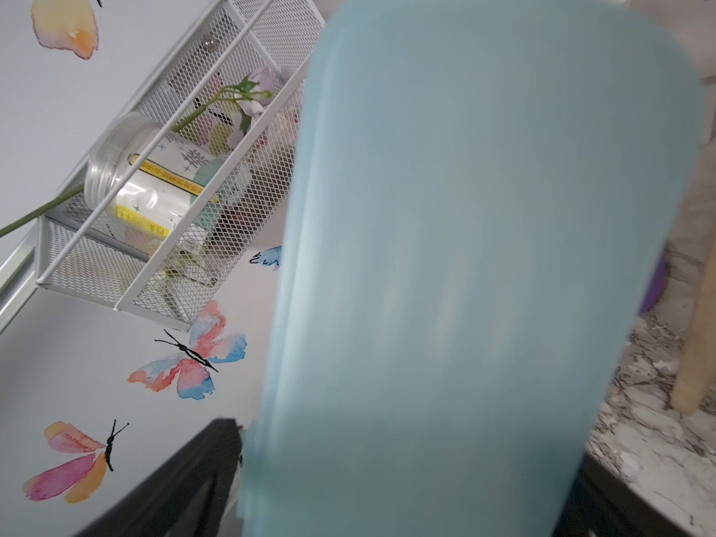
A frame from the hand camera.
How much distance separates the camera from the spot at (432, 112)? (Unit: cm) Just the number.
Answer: 5.1
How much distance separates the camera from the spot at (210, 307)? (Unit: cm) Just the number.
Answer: 46.1
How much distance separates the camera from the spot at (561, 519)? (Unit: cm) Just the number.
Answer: 7.1
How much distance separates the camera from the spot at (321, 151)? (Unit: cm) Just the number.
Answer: 5.3
